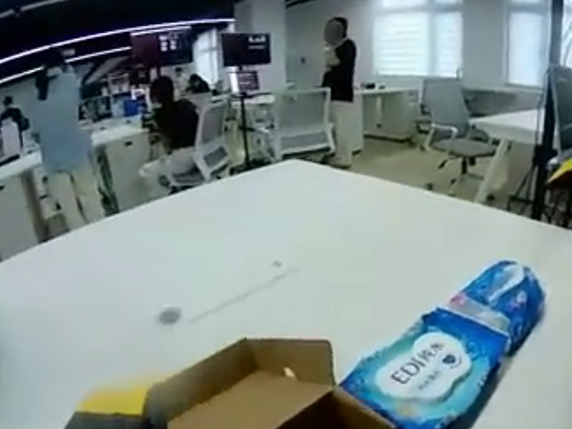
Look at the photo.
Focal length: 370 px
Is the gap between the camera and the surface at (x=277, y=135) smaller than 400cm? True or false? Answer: true
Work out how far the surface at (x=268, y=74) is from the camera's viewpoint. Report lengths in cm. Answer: ~604.4cm
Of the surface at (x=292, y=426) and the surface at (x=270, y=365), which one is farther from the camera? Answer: the surface at (x=270, y=365)
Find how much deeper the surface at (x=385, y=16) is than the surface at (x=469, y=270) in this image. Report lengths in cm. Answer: ~407.2cm
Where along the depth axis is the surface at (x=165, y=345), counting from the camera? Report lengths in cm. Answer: ~46.8cm
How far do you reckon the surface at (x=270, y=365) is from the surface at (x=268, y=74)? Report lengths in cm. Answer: ~623.0cm
